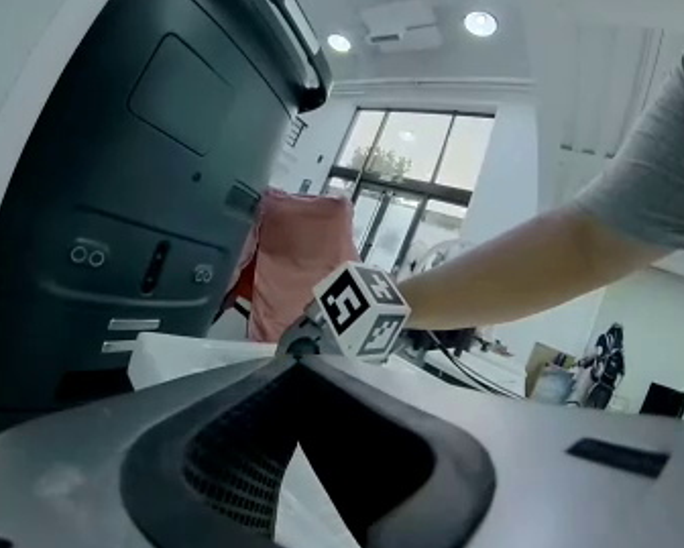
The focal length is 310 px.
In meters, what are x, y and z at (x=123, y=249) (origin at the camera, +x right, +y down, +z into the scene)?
(-0.300, -0.023, 0.361)

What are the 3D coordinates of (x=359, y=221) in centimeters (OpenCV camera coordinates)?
(38.6, -112.3, 658.3)

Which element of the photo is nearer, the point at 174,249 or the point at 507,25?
the point at 174,249

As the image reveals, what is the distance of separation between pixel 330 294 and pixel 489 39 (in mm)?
6228

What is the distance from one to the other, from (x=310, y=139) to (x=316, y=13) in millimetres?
3028

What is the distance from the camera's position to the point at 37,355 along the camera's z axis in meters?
0.299

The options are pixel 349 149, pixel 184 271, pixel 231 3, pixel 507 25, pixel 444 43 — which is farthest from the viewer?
pixel 349 149

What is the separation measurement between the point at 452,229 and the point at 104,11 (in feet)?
19.116

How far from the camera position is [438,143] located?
5912 millimetres

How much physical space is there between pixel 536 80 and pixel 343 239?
193.3 cm

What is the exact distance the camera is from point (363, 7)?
14.963 feet

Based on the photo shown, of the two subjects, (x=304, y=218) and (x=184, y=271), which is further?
(x=304, y=218)

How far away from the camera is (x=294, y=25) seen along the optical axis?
369 mm

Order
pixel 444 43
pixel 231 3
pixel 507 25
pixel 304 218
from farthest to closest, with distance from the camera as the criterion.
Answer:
1. pixel 444 43
2. pixel 507 25
3. pixel 304 218
4. pixel 231 3

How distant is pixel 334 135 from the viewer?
6964mm

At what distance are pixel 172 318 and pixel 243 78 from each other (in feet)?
1.461

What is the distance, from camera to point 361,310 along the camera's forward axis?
314 millimetres

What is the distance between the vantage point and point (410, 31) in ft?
15.120

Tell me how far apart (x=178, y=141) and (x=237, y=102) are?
0.420ft

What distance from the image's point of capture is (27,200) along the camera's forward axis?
223 millimetres

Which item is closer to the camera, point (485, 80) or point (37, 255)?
point (37, 255)

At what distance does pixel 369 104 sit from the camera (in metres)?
6.745

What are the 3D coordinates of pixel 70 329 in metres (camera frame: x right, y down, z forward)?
(-0.364, 0.095, 0.332)
